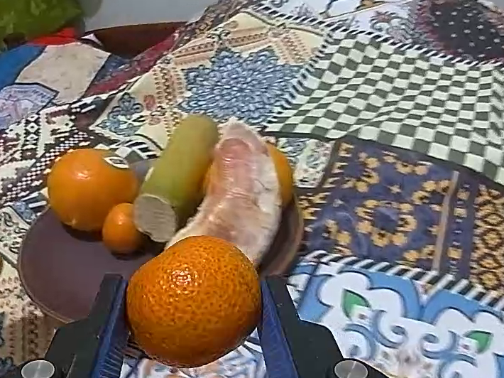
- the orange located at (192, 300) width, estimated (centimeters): 3.6
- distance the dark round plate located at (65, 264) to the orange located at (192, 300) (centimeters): 21.2
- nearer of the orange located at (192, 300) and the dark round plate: orange
